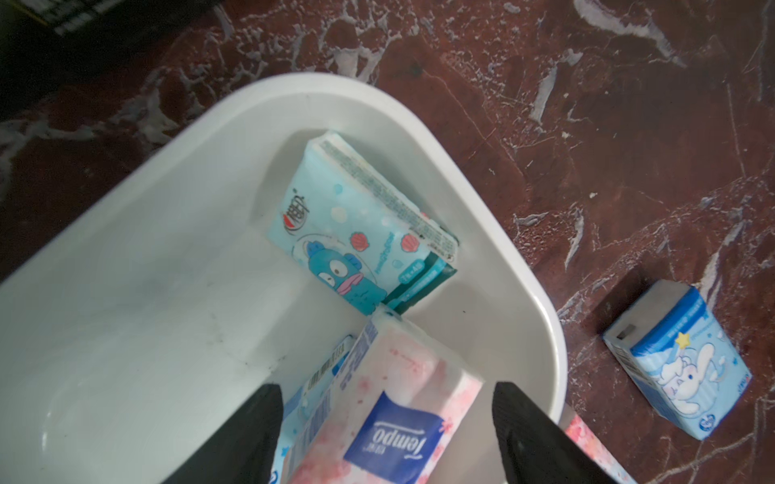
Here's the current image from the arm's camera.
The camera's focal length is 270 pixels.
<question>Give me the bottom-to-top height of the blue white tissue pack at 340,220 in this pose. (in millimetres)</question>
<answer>approximately 54 mm</answer>
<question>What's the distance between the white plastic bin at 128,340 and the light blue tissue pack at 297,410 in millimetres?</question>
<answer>approximately 95 mm</answer>
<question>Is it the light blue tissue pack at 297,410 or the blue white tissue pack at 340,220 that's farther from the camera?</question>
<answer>the light blue tissue pack</answer>
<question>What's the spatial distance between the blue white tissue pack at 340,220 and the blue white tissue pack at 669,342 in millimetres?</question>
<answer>approximately 199 mm</answer>
